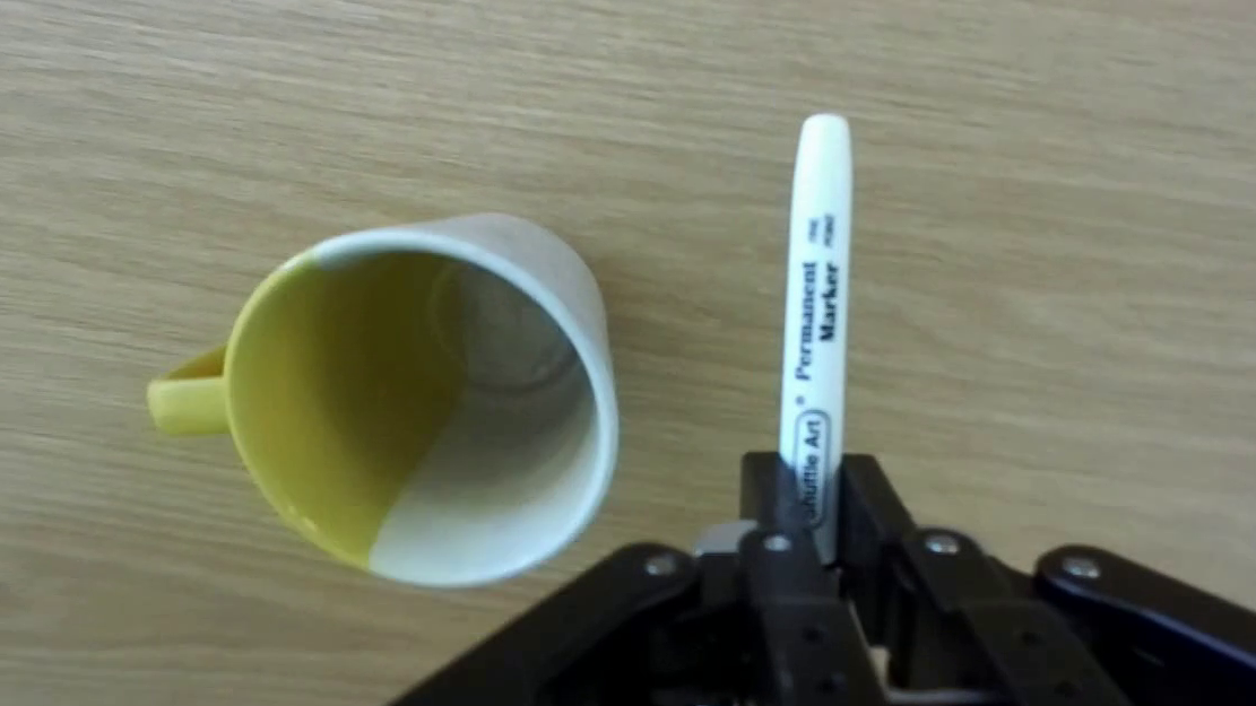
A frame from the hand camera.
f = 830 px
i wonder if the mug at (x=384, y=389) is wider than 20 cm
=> No
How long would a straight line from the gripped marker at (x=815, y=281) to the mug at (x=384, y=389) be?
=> 17.4 cm
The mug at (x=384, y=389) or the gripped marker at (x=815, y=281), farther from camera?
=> The mug
